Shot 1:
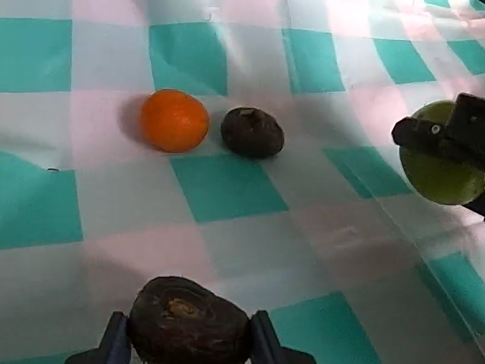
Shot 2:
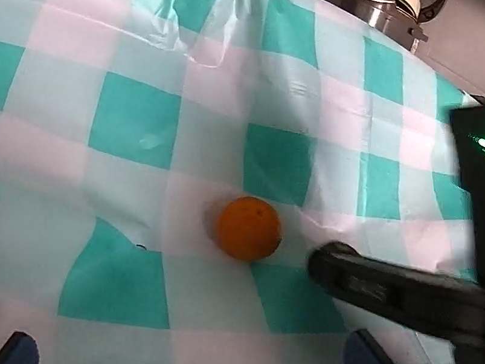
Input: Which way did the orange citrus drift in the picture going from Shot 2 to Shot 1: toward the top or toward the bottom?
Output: Toward the top.
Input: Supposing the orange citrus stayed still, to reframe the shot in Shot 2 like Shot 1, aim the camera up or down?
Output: Down.
